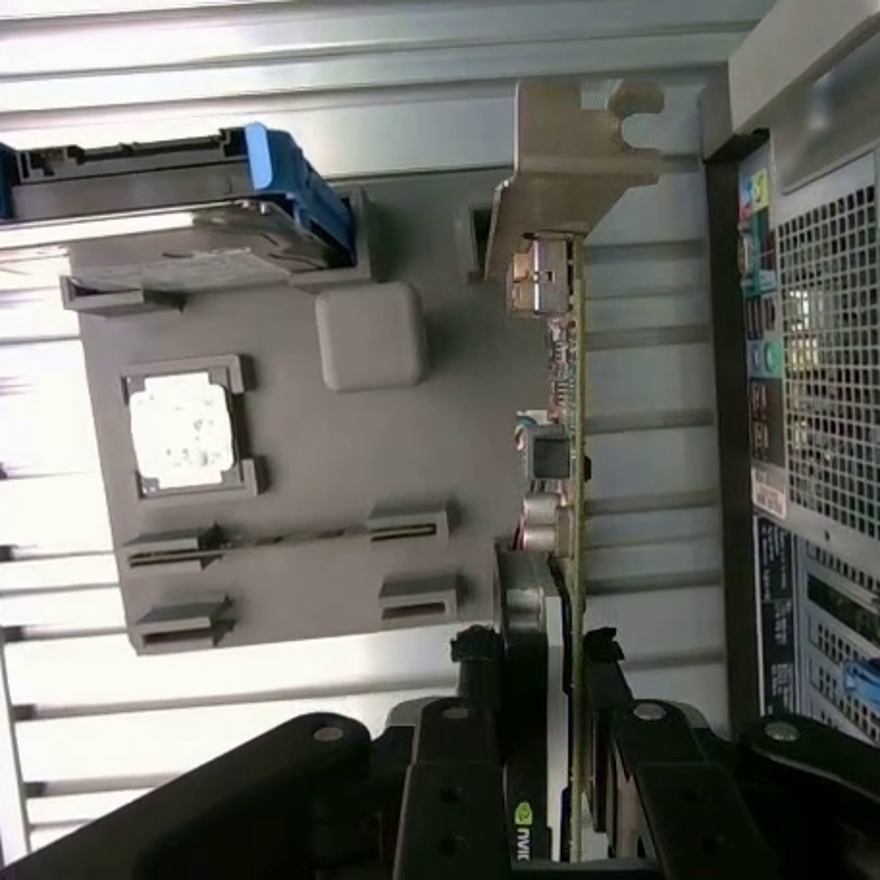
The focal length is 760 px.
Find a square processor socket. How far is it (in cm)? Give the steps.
Pixel: (181, 403)
Edge pixels: (183, 363), (198, 495)
Apparent size = sqrt((198 - 183)^2 + (495 - 363)^2) = 133 px
Real size ≈ 6.0 cm
Depth = focal length * real size / apparent size = 760 * 6.0 / 133 = 34.3 cm
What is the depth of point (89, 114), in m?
0.346
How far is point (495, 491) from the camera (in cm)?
35.8
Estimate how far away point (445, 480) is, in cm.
35.7
